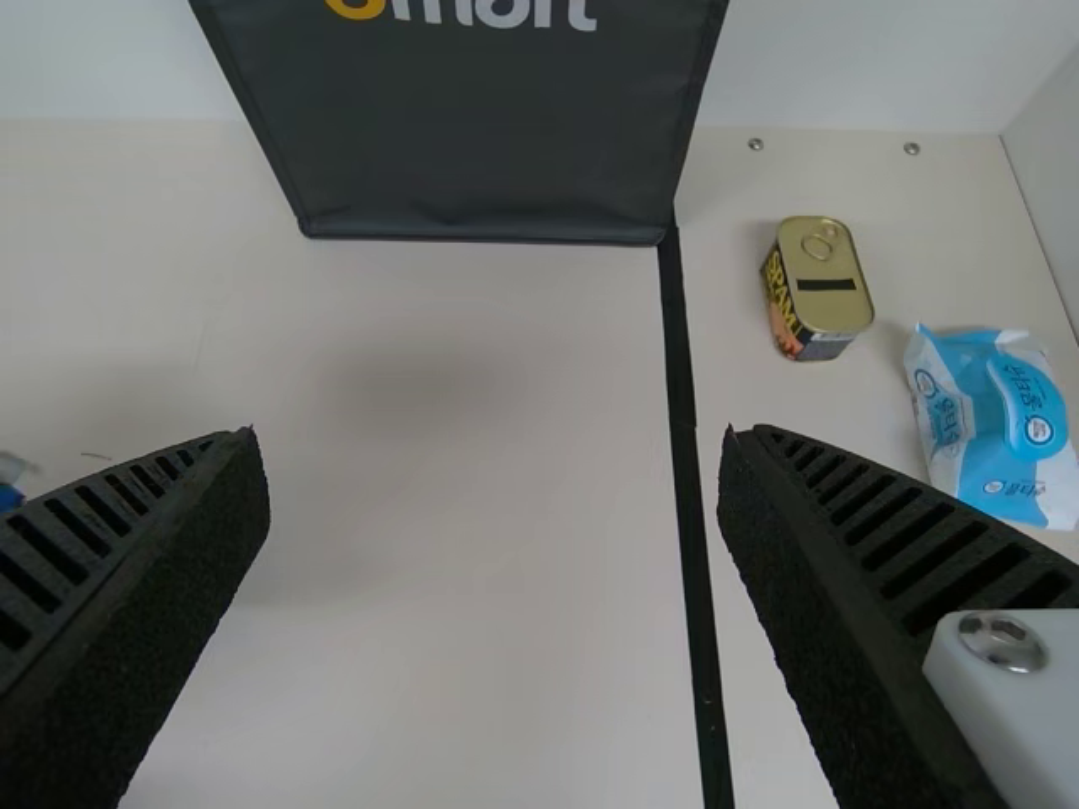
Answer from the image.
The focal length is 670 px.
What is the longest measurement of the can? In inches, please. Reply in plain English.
The estimated length of the can is 4.3 in.
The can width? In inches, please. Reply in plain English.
From the image, the width of the can is estimated at 2.6 in.
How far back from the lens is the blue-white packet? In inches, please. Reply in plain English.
The distance between the camera and the blue-white packet comes out to 16.3 in.
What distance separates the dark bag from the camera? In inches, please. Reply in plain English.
The camera sees the dark bag at a depth of 17.3 in.
